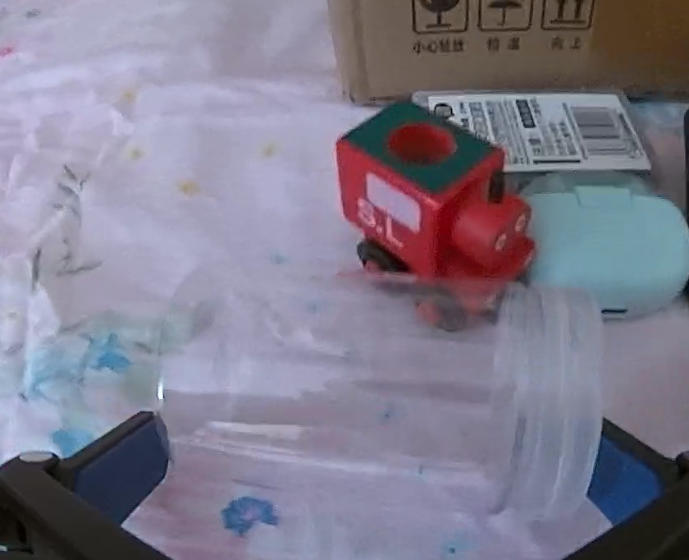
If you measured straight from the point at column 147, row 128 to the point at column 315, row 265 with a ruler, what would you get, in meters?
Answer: About 0.105 m
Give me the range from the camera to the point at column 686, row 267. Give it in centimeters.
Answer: About 15.9 cm
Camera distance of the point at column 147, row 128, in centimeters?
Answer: About 23.8 cm
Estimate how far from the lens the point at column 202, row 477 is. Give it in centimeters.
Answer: About 14.9 cm
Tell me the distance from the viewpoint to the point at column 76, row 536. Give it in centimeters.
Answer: About 7.0 cm
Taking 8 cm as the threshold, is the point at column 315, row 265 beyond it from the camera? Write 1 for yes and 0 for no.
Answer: 1
